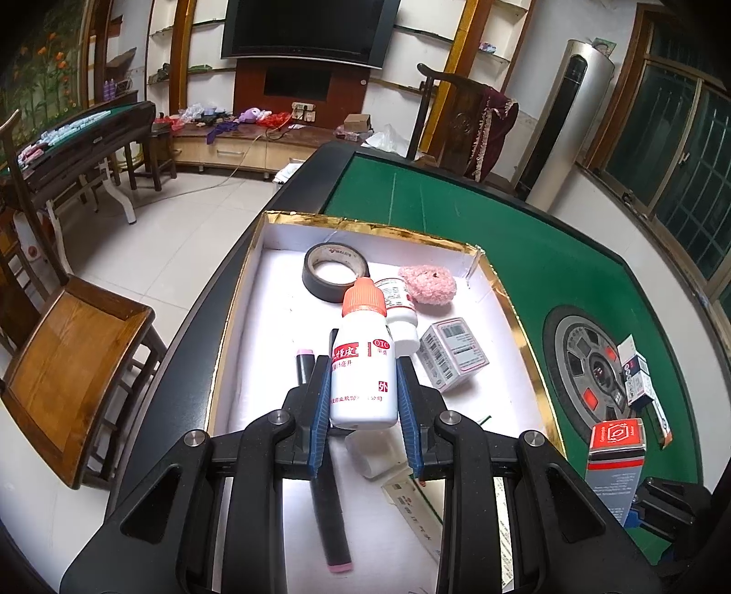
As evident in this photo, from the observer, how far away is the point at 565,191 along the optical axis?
1634 millimetres

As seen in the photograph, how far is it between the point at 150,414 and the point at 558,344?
403 mm

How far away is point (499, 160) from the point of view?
1.799 metres

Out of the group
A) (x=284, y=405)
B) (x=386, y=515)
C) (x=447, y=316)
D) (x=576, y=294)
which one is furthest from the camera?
(x=576, y=294)

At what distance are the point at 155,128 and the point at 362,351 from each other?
2122 mm

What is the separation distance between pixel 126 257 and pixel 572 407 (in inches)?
70.93

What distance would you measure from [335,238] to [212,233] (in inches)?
55.86

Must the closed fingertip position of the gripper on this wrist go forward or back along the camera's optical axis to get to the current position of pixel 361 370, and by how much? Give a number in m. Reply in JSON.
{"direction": "back", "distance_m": 0.028}

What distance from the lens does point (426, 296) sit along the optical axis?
239mm

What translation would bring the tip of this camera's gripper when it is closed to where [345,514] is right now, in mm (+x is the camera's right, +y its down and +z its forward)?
(-10, 93, 1)

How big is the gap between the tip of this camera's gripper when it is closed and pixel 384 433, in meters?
0.047

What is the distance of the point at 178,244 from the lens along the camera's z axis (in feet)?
4.191

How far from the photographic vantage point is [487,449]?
2.48 inches

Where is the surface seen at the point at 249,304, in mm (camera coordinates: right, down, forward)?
(-89, 4, 211)

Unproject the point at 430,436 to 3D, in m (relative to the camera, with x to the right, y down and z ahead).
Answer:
(0.020, 0.040, 0.073)

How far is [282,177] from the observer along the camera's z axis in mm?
1146

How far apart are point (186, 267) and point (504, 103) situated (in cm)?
161.5

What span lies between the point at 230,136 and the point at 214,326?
1.959 meters

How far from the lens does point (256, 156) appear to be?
5.512 ft

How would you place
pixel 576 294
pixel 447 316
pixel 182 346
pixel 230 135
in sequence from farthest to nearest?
pixel 230 135 → pixel 576 294 → pixel 447 316 → pixel 182 346

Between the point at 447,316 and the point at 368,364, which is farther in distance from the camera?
the point at 447,316

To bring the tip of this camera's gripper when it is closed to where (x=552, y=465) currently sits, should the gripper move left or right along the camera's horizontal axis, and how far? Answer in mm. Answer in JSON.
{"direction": "right", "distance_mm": 50}

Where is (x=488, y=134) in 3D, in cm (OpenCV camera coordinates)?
(52.1, -67.6, 93.3)

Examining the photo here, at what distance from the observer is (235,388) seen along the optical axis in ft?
0.541

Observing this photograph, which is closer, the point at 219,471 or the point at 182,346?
the point at 219,471

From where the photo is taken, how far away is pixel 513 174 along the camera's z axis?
181.5 centimetres

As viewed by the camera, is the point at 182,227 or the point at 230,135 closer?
the point at 182,227
